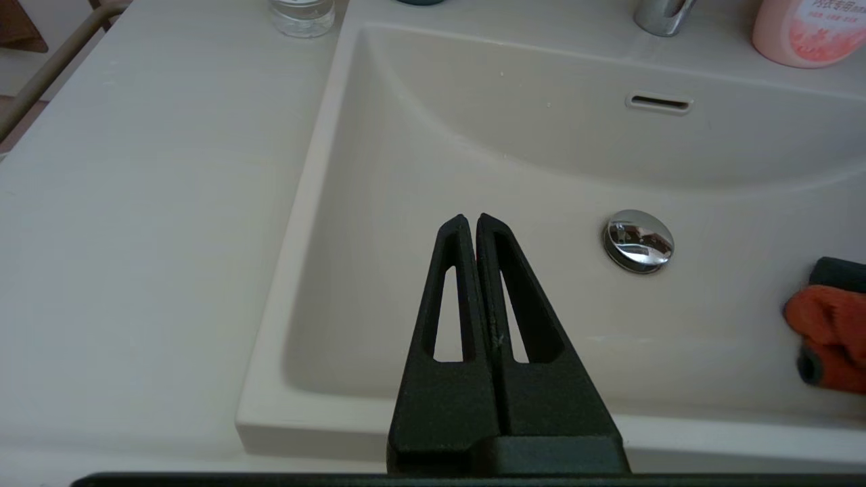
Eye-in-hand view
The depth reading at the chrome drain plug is 44.0 cm.
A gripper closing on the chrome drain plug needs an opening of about 6.9 cm.
